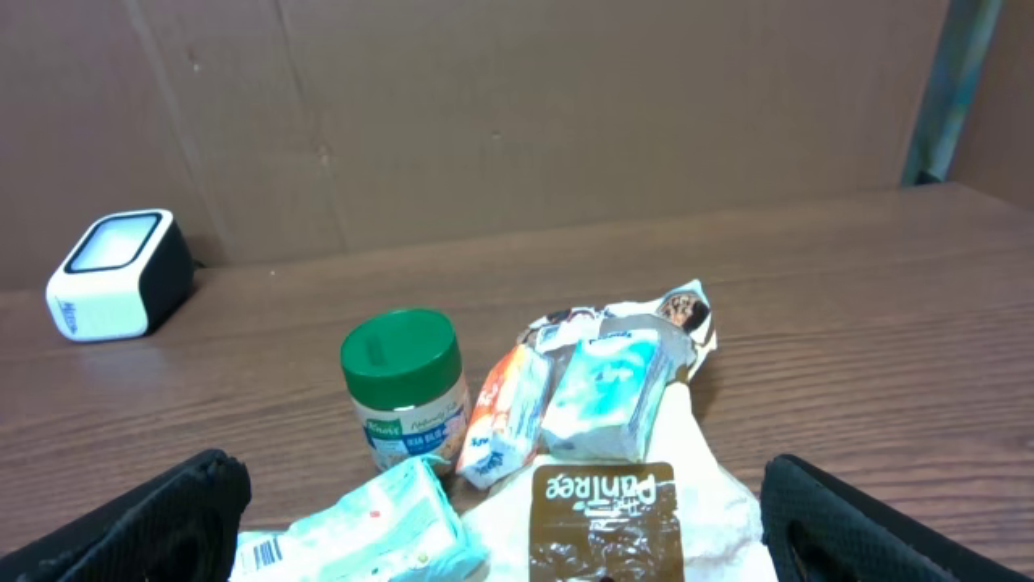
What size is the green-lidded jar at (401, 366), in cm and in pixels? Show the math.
True span ≈ 8.2 cm
Endpoints: (391, 313), (419, 452)
Span in pixels = sqrt((419 - 391)^2 + (452 - 313)^2) = 142 px
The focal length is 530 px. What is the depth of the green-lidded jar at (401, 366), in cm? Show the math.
Depth = focal length * true span / span in pixels = 530 * 8.2 / 142 = 30.6 cm
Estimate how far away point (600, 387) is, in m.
0.27
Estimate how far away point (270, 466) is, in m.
0.33
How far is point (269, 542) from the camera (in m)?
0.26
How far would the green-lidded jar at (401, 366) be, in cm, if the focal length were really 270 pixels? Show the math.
Depth = focal length * true span / span in pixels = 270 * 8.2 / 142 = 15.6 cm
